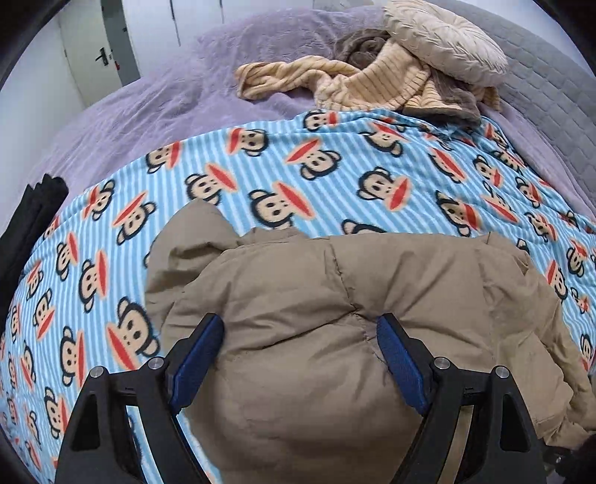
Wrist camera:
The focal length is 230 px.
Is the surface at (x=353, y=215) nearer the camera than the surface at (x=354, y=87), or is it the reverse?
The surface at (x=353, y=215).
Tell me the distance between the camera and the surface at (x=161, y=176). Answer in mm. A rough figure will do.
~298 mm.
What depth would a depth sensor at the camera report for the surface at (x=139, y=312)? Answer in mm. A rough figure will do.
~200 mm.
